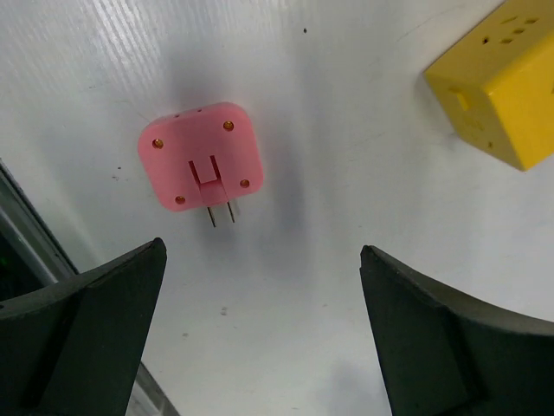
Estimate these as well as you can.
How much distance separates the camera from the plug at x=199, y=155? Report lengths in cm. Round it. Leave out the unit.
19
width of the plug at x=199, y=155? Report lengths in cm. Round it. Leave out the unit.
6
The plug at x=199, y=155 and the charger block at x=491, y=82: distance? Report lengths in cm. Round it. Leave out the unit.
15
